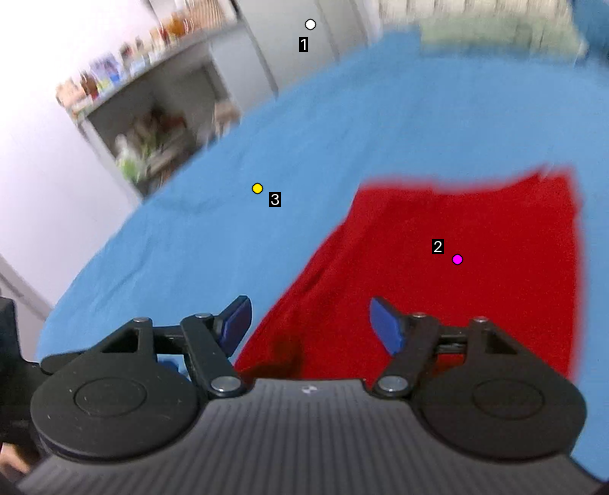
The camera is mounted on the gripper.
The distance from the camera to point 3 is 15.0 in.
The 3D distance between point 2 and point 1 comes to 50.9 in.
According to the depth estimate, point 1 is 40.0 in from the camera.
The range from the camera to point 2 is 7.7 in.
